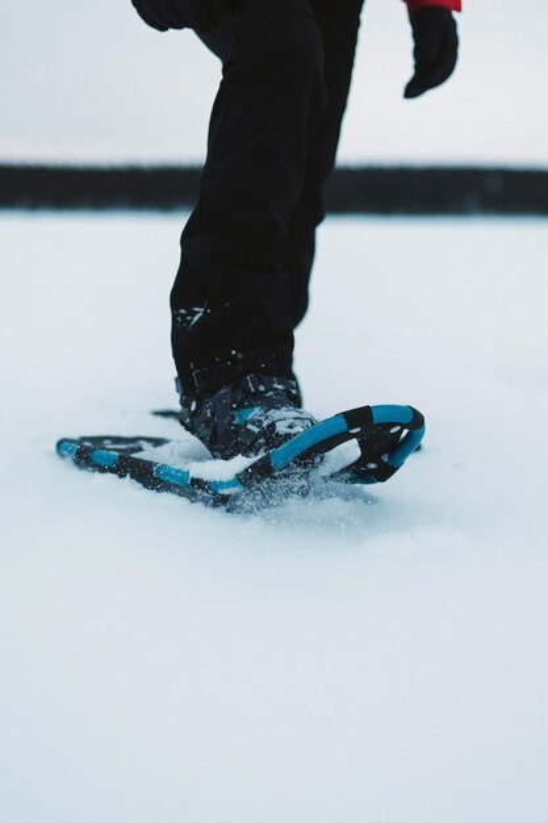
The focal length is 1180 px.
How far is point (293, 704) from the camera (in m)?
1.430
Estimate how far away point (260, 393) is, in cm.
192.6
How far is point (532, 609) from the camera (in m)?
1.620
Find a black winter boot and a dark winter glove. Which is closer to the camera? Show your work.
Black winter boot: at (247, 416), depth: about 191.0 cm
Dark winter glove: at (433, 49), depth: about 215.6 cm
Compare the depths: 191.0 < 215.6
Closer to the camera: black winter boot
